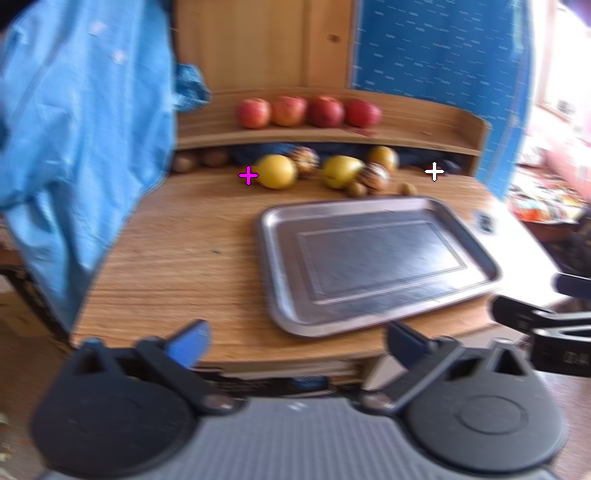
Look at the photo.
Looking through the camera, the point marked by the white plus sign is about 489 millimeters away.
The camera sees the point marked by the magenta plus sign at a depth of 428 millimeters.
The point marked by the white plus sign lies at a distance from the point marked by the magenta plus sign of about 365 millimeters.
